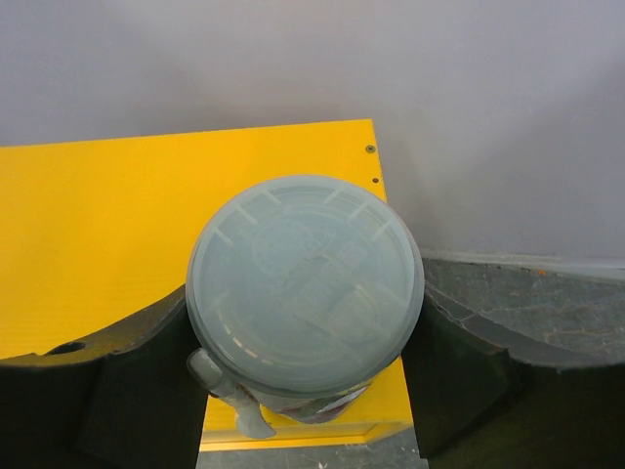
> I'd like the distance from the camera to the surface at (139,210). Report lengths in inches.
Around 11.7 in
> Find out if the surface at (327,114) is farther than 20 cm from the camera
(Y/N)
Y
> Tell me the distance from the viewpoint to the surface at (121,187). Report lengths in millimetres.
Around 311 mm
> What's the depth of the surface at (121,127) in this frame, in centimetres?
Around 53.5 cm
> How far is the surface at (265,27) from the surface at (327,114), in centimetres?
Around 11.3 cm
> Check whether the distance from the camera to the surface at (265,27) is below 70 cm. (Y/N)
Y
